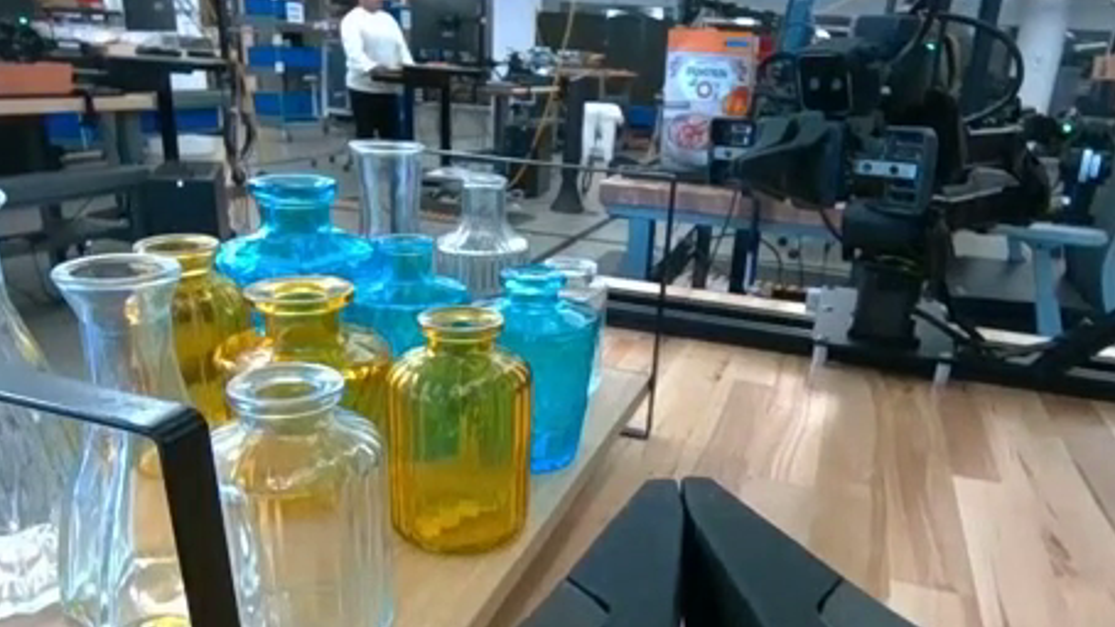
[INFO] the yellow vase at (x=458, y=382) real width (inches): 2.2
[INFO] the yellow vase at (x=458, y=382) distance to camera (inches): 12.5
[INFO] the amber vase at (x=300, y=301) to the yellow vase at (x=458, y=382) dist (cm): 7.4
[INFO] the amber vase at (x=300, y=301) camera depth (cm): 32.4
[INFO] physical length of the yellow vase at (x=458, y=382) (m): 0.102
